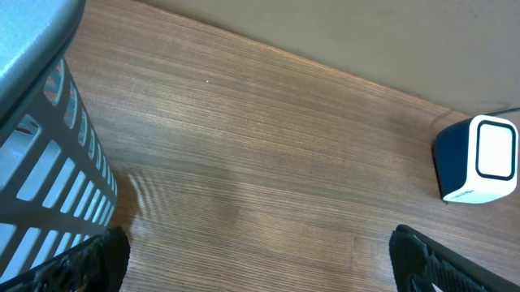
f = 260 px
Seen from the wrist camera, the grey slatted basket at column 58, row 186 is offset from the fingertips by 110 mm left.
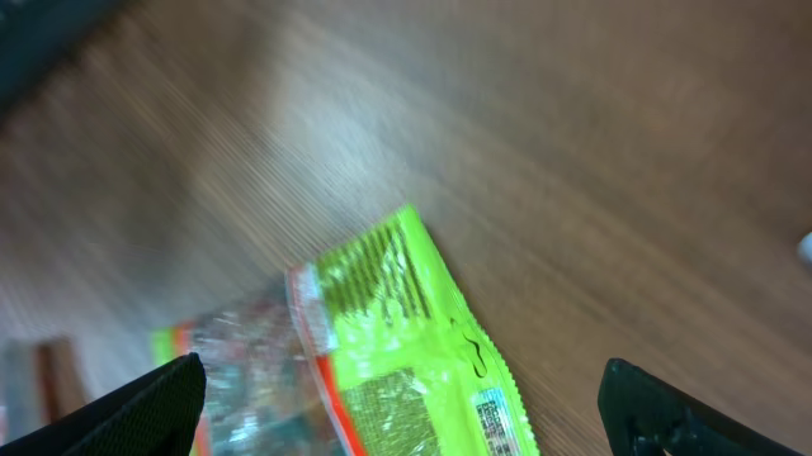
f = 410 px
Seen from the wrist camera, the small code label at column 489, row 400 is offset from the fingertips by 40 mm right.
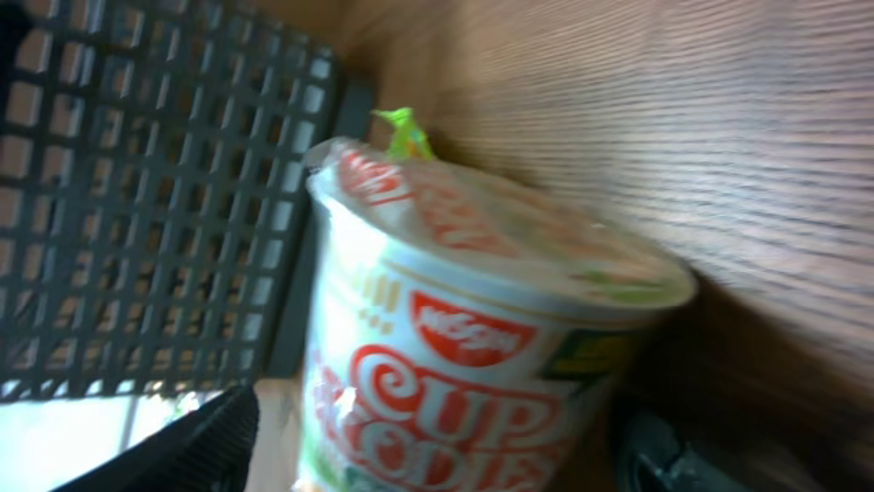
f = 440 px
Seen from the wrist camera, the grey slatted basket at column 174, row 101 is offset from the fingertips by 195 mm left.
